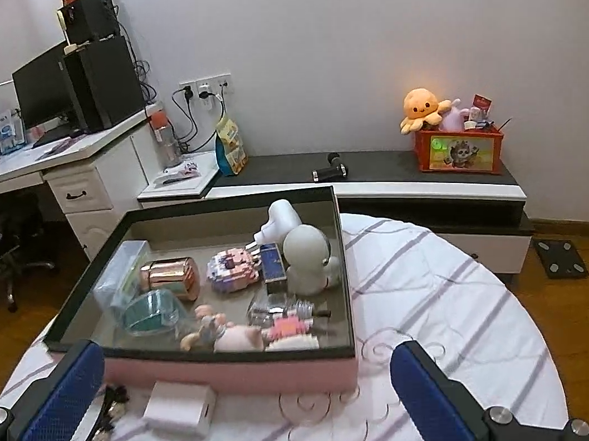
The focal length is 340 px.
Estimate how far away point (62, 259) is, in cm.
190.5
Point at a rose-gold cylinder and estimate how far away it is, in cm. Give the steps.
Position in the image: (171, 277)
Opposite edges: (141, 284), (199, 278)
Size in the image = √((199 - 141)² + (284 - 278)²) = 58 px
True size ≈ 6.2 cm
Distance = focal length × true size / size in the image = 340 × 6.2 / 58 = 36.3 cm
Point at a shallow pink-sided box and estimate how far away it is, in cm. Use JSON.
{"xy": [230, 375], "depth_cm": 24.2}
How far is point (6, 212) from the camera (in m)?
1.571
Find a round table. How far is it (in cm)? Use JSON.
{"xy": [447, 322], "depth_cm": 26.1}
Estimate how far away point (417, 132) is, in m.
1.063
